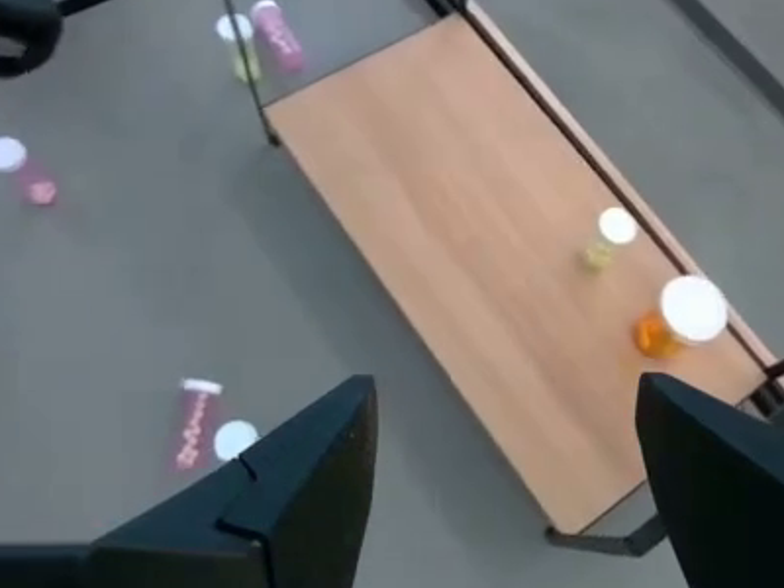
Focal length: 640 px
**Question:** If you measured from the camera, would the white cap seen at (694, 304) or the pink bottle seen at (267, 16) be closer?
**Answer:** The white cap.

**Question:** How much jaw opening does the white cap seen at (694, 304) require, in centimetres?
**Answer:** Approximately 4.2 cm.

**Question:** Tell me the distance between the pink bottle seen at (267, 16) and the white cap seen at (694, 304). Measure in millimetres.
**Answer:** Approximately 456 mm.

